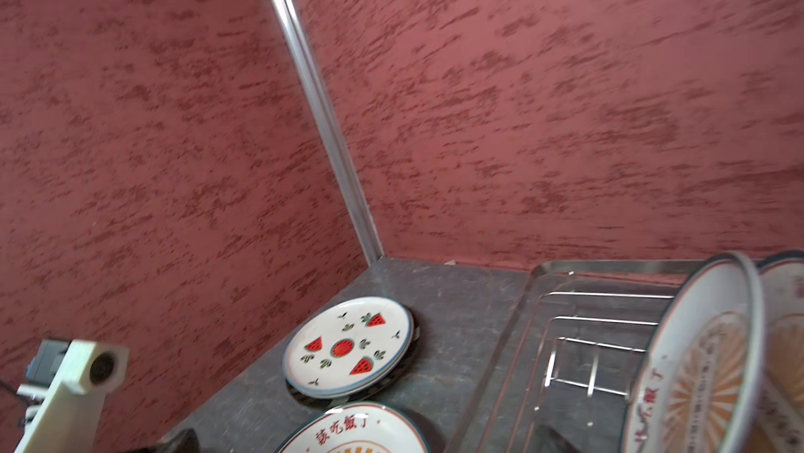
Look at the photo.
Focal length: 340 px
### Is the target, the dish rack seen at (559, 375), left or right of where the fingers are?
right

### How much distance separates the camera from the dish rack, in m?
0.385

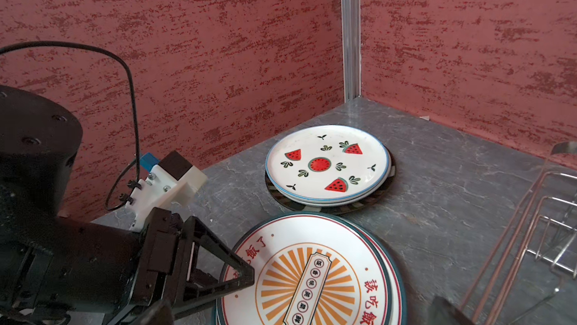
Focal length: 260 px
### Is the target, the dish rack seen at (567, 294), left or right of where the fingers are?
right

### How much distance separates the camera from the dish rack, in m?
0.265

